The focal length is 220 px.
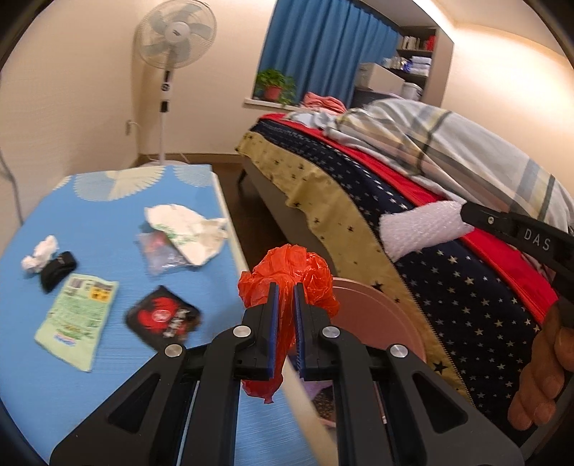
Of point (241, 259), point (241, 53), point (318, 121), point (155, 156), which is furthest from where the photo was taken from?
point (155, 156)

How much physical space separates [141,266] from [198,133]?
54.15 inches

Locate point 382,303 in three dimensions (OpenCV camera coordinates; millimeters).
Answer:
(167, 121, 350)

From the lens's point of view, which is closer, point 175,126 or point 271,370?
point 271,370

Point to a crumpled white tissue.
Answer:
(40, 255)

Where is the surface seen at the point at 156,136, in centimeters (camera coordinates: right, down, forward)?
(-88.2, -66.4, 120.1)

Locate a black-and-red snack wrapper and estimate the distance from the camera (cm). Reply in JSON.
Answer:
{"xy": [161, 319], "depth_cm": 19.3}

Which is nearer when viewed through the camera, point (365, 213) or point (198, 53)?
point (365, 213)

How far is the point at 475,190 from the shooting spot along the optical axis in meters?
0.297

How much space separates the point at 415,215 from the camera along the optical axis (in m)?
0.186

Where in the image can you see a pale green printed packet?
(79, 319)

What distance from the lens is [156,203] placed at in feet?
1.214

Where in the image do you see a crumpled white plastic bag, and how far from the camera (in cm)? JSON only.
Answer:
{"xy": [190, 229], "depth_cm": 31.1}

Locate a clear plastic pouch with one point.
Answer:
(161,255)

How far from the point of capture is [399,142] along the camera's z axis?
43.6 centimetres

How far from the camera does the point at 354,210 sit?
42.4cm

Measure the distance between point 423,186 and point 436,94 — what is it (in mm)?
2537

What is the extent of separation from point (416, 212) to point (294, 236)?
0.488 meters

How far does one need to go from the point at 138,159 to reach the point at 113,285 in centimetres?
139.7

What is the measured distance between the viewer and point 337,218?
470 millimetres

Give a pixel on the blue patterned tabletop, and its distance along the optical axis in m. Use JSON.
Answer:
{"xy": [108, 201], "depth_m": 0.340}

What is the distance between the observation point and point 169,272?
9.91 inches

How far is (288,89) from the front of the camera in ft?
5.365
